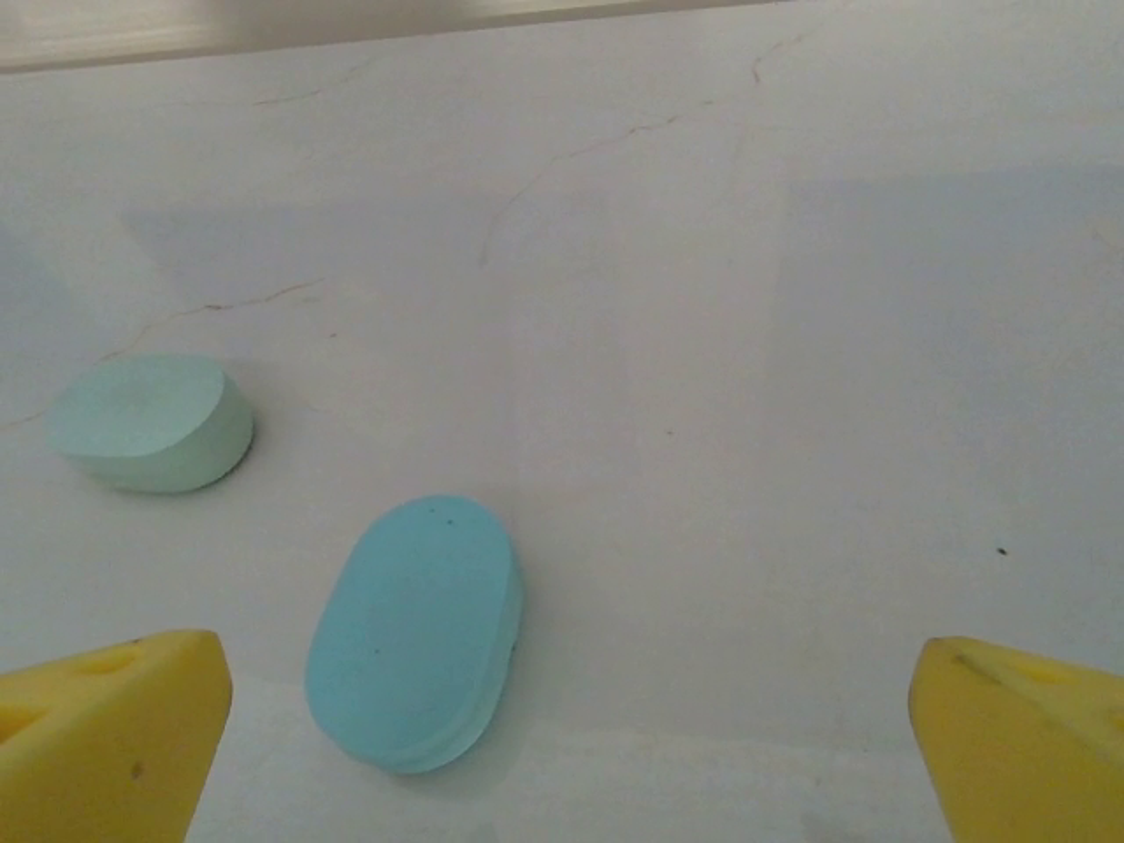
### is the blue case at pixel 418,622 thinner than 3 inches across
yes

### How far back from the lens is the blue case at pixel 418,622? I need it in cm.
The depth of the blue case at pixel 418,622 is 14.7 centimetres.

